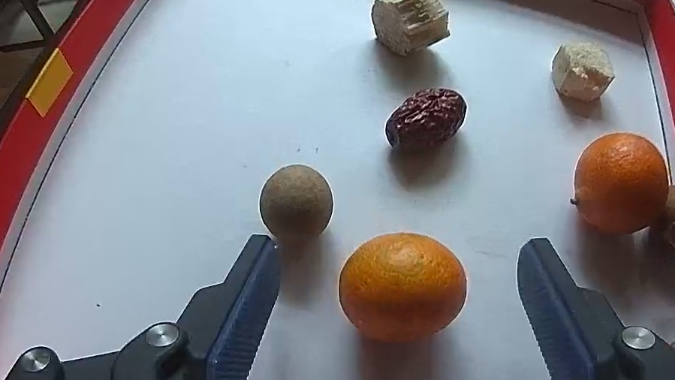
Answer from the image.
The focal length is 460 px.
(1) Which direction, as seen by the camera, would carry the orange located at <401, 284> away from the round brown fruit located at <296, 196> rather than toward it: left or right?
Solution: Right.
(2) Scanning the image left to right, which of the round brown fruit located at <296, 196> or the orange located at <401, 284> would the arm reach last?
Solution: The orange.
